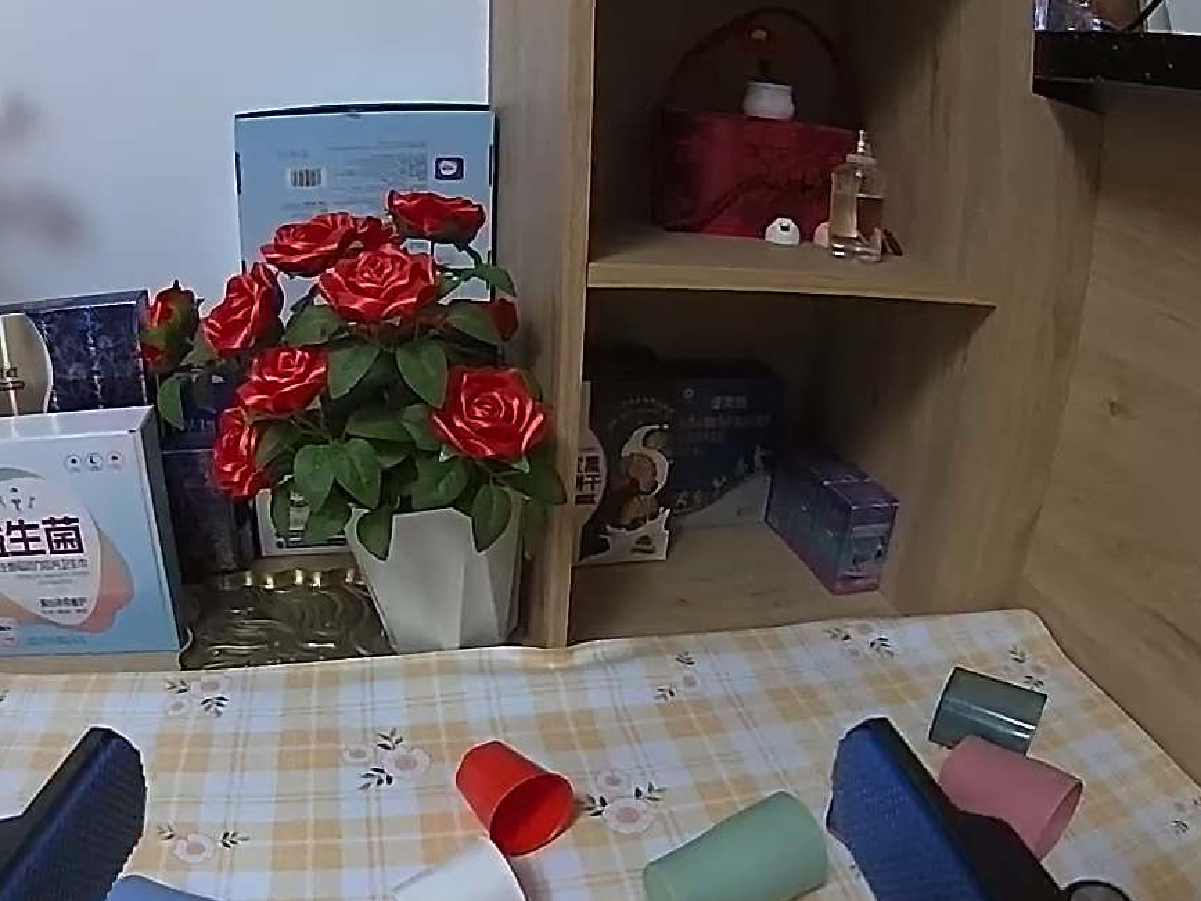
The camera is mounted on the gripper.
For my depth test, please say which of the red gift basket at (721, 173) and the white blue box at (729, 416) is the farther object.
the white blue box
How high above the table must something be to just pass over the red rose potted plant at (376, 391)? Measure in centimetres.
37.5 centimetres
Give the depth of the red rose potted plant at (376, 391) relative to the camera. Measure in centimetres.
60.8 centimetres
